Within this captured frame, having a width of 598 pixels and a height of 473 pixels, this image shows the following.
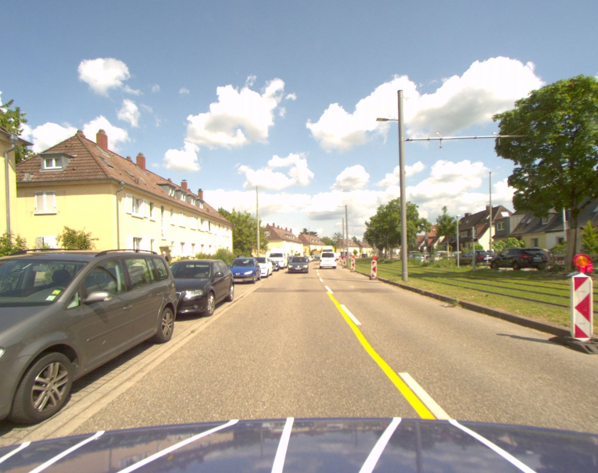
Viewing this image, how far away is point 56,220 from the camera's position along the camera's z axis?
65.0 ft

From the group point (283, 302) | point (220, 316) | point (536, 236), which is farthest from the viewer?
point (536, 236)

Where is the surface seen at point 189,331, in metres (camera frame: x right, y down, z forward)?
(-2.50, 2.15, 6.95)

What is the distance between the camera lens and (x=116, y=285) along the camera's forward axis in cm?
426

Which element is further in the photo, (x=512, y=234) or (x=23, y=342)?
(x=512, y=234)

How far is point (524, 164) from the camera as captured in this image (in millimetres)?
18394

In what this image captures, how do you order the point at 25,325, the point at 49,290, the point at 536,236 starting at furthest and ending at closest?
the point at 536,236, the point at 49,290, the point at 25,325

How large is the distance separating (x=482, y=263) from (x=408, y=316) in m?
21.6

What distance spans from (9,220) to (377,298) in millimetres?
14679

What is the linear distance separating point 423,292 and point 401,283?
291cm

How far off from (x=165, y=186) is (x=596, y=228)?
37.9m

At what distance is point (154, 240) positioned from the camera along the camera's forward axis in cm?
2491

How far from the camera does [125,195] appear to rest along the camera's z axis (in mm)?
21215

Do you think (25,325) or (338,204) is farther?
(338,204)

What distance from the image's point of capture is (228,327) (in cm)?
734

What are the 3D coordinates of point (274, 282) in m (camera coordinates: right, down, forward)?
(-1.58, 2.87, 19.24)

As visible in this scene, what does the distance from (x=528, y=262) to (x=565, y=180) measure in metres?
5.51

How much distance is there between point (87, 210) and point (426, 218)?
152 ft

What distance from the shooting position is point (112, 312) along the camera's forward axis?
12.9ft

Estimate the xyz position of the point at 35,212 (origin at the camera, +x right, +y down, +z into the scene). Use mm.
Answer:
(-16864, -1469, 19870)

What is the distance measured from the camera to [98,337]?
3.61 m

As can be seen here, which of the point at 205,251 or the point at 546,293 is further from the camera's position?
the point at 205,251

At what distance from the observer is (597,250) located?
2494cm
